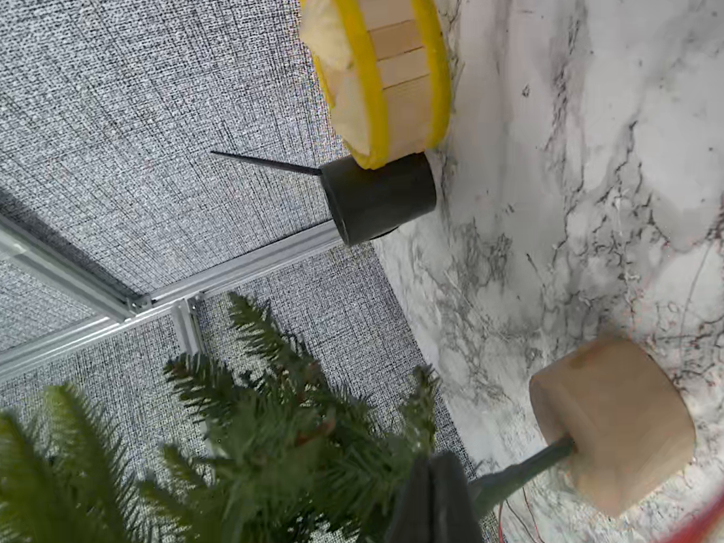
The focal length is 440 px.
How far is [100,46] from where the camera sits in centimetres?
48.9

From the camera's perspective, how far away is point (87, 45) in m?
0.483

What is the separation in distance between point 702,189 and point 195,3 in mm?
505

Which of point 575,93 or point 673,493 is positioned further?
point 673,493

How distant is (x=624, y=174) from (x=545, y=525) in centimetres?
45.0

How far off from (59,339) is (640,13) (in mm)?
1040

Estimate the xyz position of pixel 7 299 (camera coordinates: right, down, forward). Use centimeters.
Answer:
(-53.7, 3.6, 79.1)

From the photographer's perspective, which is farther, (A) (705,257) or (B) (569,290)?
(B) (569,290)

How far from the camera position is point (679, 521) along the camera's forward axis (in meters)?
0.237

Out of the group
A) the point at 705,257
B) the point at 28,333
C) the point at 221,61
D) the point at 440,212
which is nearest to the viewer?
the point at 705,257

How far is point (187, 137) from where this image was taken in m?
0.634

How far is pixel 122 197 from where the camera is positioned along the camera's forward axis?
0.689m

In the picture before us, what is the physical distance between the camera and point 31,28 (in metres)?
0.453

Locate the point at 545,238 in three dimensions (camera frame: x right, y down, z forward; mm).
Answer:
(118, -20, 264)

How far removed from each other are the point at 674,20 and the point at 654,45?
0.038ft

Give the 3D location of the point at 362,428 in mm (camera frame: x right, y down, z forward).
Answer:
(2, 70, 221)

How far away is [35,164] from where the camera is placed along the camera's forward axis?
59.0 cm

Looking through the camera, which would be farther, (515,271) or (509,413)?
(509,413)

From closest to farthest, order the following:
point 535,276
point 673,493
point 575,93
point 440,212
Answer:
point 575,93 < point 673,493 < point 535,276 < point 440,212

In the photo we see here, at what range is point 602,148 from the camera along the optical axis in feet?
0.609

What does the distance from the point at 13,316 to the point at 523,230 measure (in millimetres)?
874

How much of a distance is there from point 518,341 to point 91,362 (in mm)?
853

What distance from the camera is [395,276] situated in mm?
820
